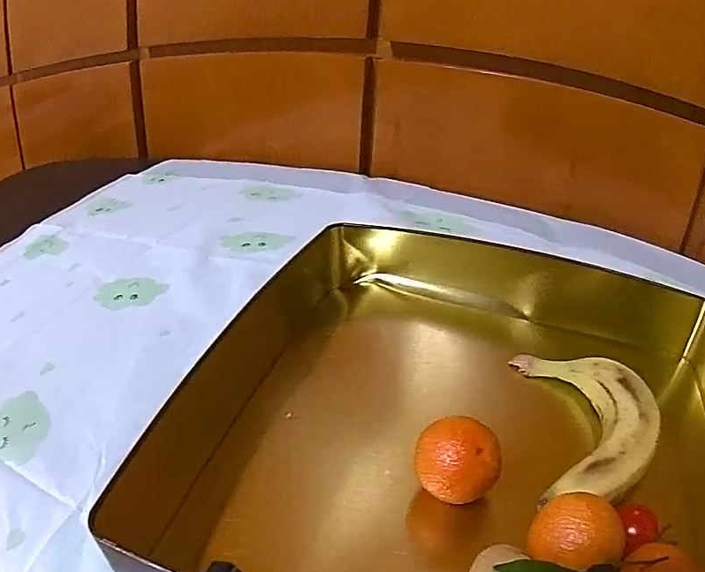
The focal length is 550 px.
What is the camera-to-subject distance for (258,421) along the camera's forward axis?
0.915ft

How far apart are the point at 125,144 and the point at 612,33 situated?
70.1 centimetres

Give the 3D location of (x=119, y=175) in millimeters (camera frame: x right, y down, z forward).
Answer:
(-323, -170, 704)

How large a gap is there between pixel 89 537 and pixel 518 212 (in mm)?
490

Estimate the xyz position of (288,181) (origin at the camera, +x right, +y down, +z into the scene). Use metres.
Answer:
(-0.074, -0.122, 0.613)

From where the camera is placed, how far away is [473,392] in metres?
0.301

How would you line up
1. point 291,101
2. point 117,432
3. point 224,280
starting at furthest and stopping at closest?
point 291,101 → point 224,280 → point 117,432

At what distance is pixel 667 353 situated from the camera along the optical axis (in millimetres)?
336

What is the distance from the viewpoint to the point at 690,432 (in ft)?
0.892

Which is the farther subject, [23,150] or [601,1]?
[23,150]

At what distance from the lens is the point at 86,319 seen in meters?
0.382

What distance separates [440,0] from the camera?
52.2 cm

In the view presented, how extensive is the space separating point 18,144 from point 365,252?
927 mm

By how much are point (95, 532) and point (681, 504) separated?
273mm

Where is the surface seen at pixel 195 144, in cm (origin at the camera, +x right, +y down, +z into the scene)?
(-22.6, -21.4, 75.0)

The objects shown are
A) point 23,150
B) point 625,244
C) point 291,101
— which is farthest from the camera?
point 23,150

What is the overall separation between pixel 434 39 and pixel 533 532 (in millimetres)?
516

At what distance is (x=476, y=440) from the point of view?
219 millimetres

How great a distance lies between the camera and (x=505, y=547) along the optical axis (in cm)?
18.6

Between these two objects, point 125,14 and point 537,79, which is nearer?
point 537,79

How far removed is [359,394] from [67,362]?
205mm

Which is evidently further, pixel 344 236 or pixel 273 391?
pixel 344 236

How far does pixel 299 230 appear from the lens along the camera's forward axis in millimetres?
492
